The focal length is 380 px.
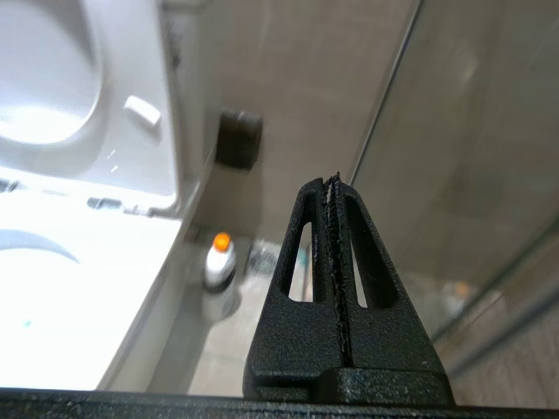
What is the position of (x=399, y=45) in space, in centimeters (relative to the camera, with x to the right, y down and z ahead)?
(22.5, -30.9, 69.5)

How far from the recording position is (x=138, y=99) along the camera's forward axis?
462 mm

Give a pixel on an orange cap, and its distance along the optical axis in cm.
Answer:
[223, 241], 76.5 cm

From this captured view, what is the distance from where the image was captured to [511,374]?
36.19 inches

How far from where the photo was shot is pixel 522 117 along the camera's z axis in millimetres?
732

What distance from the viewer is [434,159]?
81.0cm

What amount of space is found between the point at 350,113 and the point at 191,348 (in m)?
0.640

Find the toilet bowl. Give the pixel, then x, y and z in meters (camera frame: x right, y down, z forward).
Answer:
[32,302], at (-0.401, 0.151, 0.615)

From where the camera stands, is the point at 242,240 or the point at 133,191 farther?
the point at 242,240

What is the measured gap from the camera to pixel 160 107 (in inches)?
18.40

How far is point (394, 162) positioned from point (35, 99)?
0.663 meters

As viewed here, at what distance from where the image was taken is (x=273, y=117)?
814 millimetres

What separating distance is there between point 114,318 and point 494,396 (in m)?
0.885

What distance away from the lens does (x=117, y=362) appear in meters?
0.459

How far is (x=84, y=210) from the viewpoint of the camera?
1.878 ft

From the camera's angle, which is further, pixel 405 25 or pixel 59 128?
pixel 405 25

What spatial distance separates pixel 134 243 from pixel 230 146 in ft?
1.235

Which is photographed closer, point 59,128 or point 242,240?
point 59,128

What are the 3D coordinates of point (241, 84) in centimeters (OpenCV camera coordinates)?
(-7.7, -26.0, 77.6)
